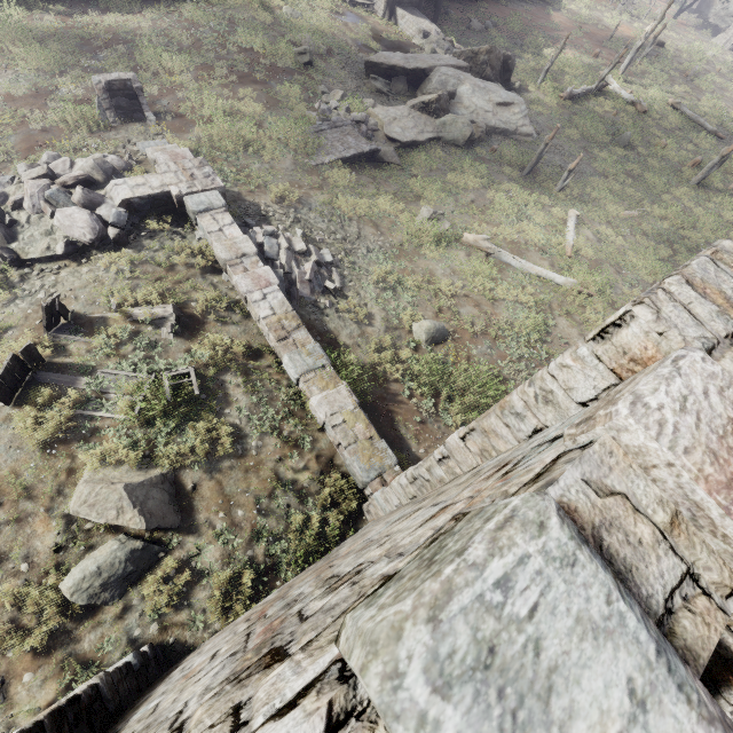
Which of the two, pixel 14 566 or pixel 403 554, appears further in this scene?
pixel 14 566

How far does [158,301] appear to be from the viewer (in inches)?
315

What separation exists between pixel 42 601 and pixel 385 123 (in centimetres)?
1911

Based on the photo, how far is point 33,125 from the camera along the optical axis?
11375 mm

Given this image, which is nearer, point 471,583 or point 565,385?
point 471,583

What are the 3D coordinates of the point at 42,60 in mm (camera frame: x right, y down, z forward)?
(-12359, -11703, 14000)

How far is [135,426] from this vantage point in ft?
22.2

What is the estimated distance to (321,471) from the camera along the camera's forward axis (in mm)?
7410

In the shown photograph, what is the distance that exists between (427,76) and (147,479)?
23.4 metres

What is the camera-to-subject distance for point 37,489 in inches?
234

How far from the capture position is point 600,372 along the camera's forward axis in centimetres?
207

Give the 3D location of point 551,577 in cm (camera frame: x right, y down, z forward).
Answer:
(45, 51, 89)

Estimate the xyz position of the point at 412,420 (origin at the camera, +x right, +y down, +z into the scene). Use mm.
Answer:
(1130, 1326, 8930)

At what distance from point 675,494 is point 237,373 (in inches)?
294

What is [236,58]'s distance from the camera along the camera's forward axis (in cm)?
1602

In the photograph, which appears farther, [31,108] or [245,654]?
[31,108]

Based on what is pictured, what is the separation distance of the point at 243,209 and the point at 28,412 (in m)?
7.49

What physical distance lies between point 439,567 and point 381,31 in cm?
3388

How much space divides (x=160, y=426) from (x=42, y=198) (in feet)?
21.6

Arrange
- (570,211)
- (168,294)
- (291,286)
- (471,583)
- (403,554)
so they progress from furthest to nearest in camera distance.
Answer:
(570,211) → (291,286) → (168,294) → (403,554) → (471,583)

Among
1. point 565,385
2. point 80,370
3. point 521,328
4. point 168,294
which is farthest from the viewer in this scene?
point 521,328

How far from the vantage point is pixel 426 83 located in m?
19.6

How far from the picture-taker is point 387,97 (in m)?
19.5
